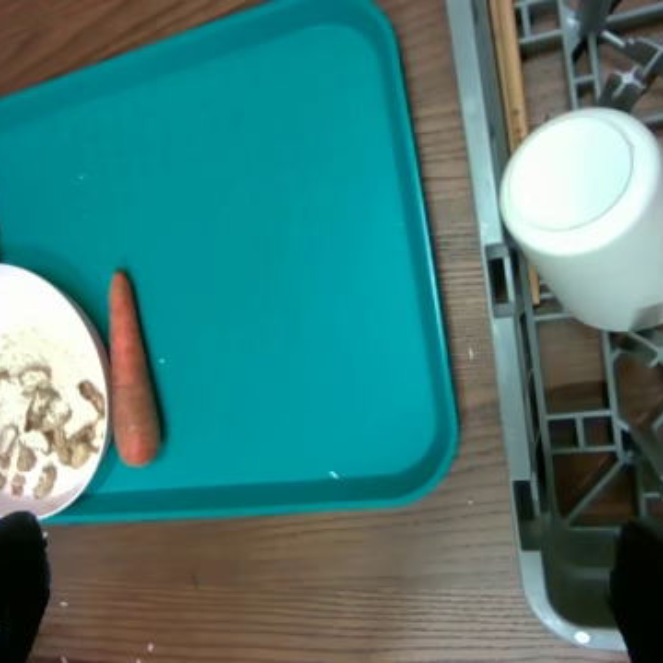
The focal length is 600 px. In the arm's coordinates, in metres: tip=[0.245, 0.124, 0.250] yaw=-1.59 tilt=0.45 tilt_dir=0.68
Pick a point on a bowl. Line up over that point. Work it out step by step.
Bowl: pixel (4, 328)
Where the gripper would land: (465, 354)
Gap right in the picture ~ -0.330 m
Gap up in the picture ~ 0.004 m
Picture right, in the arm's axes = (cos(yaw), sin(yaw)) = (cos(-1.59), sin(-1.59)) = (-0.019, -1.000)
Picture up, in the arm's axes = (-sin(yaw), cos(yaw)) = (1.000, -0.019)
Move = gap right * picture right + gap up * picture up = -0.330 * (-0.019, -1.000) + 0.004 * (1.000, -0.019) = (0.010, 0.330) m
Goal = tip + move = (0.245, 0.124) + (0.010, 0.330) = (0.255, 0.454) m
Length of the move = sqrt(0.010**2 + 0.330**2) = 0.330 m
Lined up already (within 0.02 m)? 0.330 >= 0.02, so no
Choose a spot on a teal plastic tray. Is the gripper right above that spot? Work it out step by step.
Teal plastic tray: pixel (205, 166)
Where the gripper would land: (465, 354)
Gap right in the picture ~ -0.167 m
Gap up in the picture ~ 0.114 m
Picture right, in the arm's axes = (cos(yaw), sin(yaw)) = (cos(-1.59), sin(-1.59)) = (-0.019, -1.000)
Picture up, in the arm's axes = (-sin(yaw), cos(yaw)) = (1.000, -0.019)
Move = gap right * picture right + gap up * picture up = -0.167 * (-0.019, -1.000) + 0.114 * (1.000, -0.019) = (0.117, 0.165) m
Goal = tip + move = (0.245, 0.124) + (0.117, 0.165) = (0.362, 0.289) m
Length of the move = sqrt(0.117**2 + 0.165**2) = 0.202 m
Lined up (within 0.02 m)? 0.202 >= 0.02, so no
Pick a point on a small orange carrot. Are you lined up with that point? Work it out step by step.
Small orange carrot: pixel (135, 407)
Where the gripper would land: (465, 354)
Gap right in the picture ~ -0.206 m
Gap up in the picture ~ -0.042 m
Picture right, in the arm's axes = (cos(yaw), sin(yaw)) = (cos(-1.59), sin(-1.59)) = (-0.019, -1.000)
Picture up, in the arm's axes = (-sin(yaw), cos(yaw)) = (1.000, -0.019)
Move = gap right * picture right + gap up * picture up = -0.206 * (-0.019, -1.000) + (-0.042) * (1.000, -0.019) = (-0.038, 0.207) m
Goal = tip + move = (0.245, 0.124) + (-0.038, 0.207) = (0.207, 0.331) m
Length of the move = sqrt((-0.038)**2 + 0.207**2) = 0.210 m
Lined up (within 0.02 m)? 0.210 >= 0.02, so no
